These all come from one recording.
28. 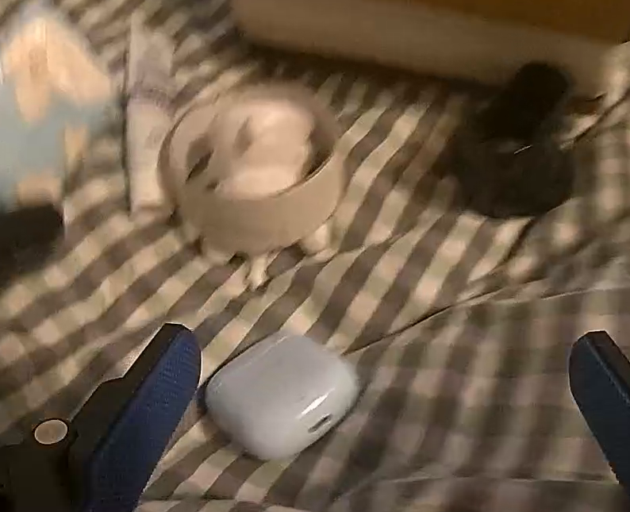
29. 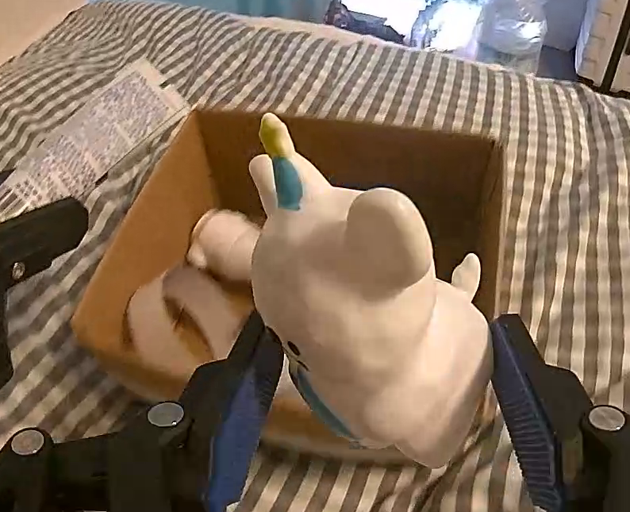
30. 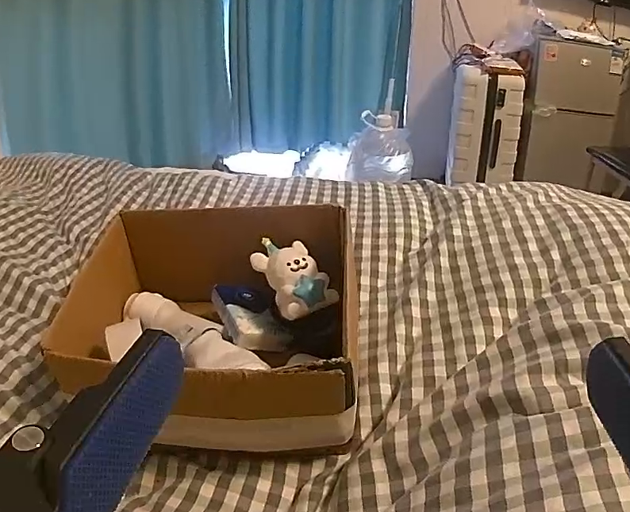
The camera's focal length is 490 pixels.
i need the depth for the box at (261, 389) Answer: The camera is 0.298 m from the box at (261, 389).
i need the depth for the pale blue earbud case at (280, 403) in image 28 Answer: I'd estimate 0.160 m.
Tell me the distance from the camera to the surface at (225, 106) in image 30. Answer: Estimated at 2.393 m.
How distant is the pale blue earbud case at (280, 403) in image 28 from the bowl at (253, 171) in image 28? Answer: 0.094 m
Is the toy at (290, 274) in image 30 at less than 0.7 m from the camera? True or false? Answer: True
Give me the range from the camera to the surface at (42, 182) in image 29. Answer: 0.147 m, roughly.
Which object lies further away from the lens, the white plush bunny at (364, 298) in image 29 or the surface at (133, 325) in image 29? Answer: I think the surface at (133, 325) in image 29.
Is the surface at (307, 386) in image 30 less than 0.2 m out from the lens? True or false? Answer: False
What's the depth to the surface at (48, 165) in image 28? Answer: The surface at (48, 165) in image 28 sits about 0.152 m away.
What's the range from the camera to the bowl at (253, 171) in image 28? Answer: The bowl at (253, 171) in image 28 sits about 0.199 m away.
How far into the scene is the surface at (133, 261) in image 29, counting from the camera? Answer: 0.296 m, roughly.
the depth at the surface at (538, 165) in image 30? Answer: 1.933 m.
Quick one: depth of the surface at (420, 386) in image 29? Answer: Roughly 0.091 m.
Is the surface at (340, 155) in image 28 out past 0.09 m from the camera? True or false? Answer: True
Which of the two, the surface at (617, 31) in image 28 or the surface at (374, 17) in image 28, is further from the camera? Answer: It's the surface at (374, 17) in image 28.
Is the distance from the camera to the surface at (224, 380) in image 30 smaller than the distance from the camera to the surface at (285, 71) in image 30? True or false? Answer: True
